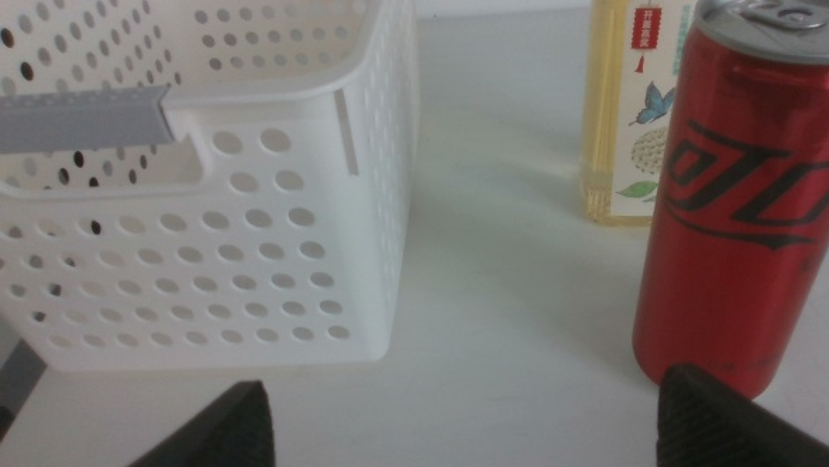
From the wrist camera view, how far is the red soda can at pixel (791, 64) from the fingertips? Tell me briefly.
About 0.118m.
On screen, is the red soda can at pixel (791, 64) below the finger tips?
No.
